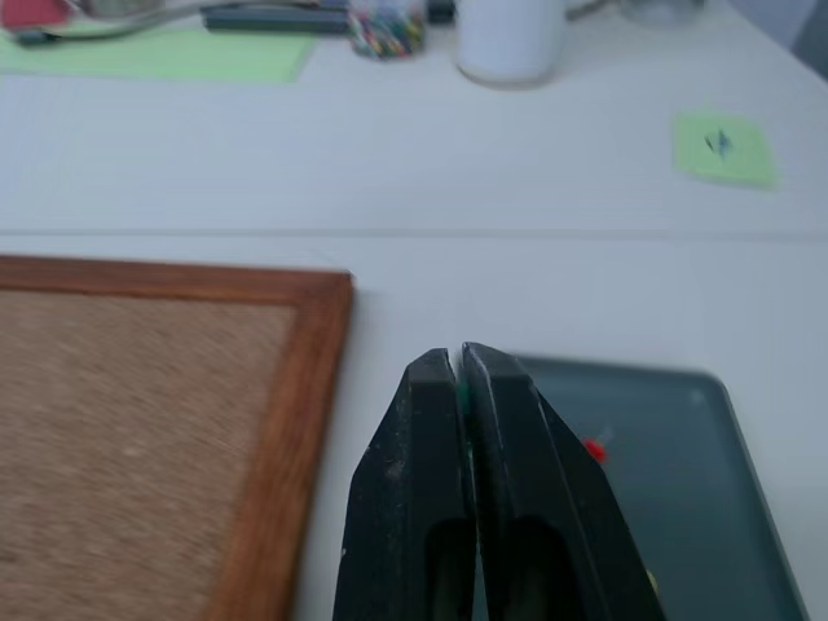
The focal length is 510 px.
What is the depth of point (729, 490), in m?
0.16
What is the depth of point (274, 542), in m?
0.13
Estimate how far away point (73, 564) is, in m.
0.13
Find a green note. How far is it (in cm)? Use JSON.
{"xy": [717, 148], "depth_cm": 30.9}
